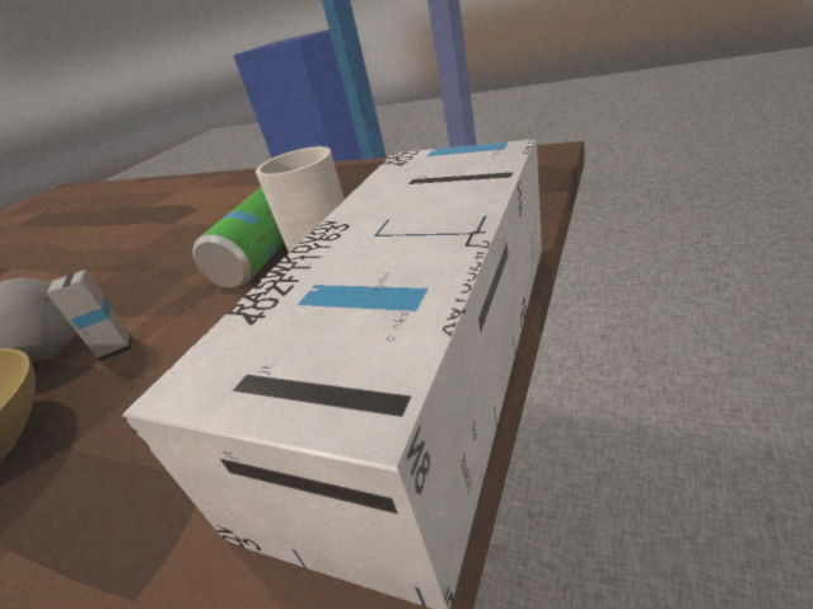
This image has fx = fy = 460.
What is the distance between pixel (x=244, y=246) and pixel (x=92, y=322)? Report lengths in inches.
approximately 5in
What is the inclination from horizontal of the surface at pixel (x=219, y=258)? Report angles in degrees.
approximately 90 degrees
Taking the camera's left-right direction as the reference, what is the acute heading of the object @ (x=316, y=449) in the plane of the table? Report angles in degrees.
approximately 70 degrees
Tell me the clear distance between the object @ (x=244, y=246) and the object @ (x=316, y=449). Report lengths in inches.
approximately 5in
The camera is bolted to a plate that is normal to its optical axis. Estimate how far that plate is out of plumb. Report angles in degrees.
approximately 34 degrees
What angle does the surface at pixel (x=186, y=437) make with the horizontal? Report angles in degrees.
approximately 90 degrees
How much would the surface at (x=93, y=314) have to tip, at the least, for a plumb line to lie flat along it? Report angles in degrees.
approximately 0 degrees
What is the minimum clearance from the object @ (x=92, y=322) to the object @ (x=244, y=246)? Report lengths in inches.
approximately 3in
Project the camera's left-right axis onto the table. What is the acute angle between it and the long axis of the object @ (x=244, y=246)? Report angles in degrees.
approximately 76 degrees
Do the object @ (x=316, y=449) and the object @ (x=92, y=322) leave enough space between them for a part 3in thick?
yes
